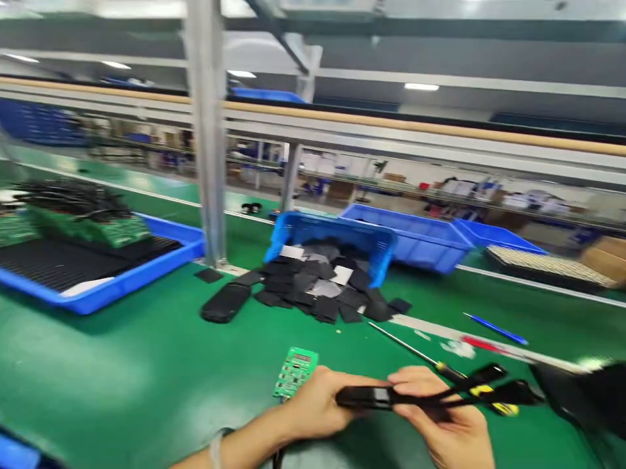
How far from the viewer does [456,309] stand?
0.727 m

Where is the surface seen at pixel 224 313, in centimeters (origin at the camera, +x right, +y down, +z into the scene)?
(-18.3, 21.6, 42.2)

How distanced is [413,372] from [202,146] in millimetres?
571

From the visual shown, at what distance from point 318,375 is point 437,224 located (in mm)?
945

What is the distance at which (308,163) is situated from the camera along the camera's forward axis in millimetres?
3900

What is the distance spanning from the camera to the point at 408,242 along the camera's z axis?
28.82 inches

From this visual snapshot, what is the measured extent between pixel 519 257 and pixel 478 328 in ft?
1.586

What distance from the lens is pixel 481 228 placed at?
1.361 metres

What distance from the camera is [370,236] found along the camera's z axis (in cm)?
63.6

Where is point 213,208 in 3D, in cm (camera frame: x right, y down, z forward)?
(-23.2, -8.1, 48.3)

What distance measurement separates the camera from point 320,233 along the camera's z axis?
2.284ft

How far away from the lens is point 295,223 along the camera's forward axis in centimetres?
70.6

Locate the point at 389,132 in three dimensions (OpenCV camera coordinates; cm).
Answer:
(11.7, -20.9, 32.2)

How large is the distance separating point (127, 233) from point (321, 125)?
636mm

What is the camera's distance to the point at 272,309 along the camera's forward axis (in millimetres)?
476

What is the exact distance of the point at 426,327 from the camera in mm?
499
